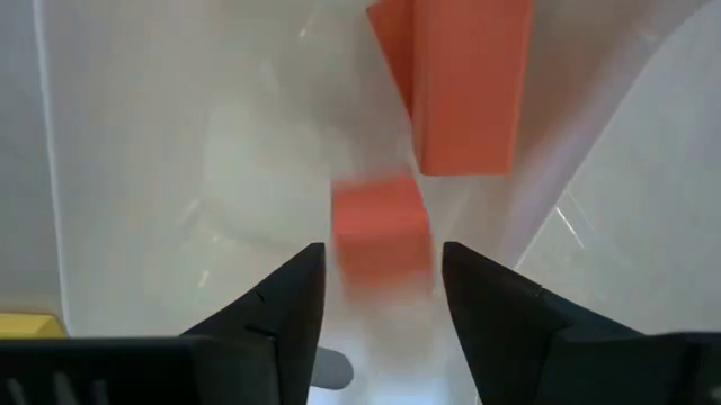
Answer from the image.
* **the yellow block offset left or right of the fingertips (m; positive means left):** +0.222
* **the yellow block vertical alignment error from the gripper's centerline, hand camera (m; use signs: + is up):** -0.099
